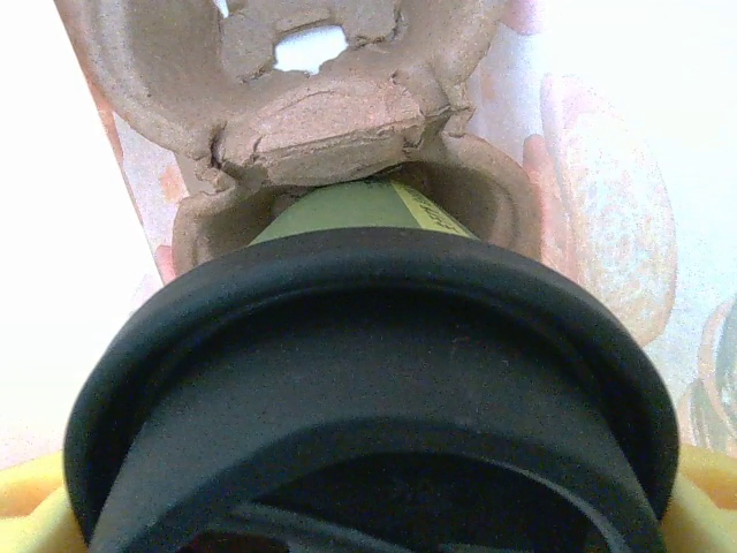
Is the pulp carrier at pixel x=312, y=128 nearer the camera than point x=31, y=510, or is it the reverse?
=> point x=31, y=510
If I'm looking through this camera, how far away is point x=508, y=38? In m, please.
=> ~0.155m
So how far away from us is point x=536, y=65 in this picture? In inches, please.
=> ~6.2in
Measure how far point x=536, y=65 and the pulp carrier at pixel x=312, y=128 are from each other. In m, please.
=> ~0.088m
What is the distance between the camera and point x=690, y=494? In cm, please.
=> ~6.9cm
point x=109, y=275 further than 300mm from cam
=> no
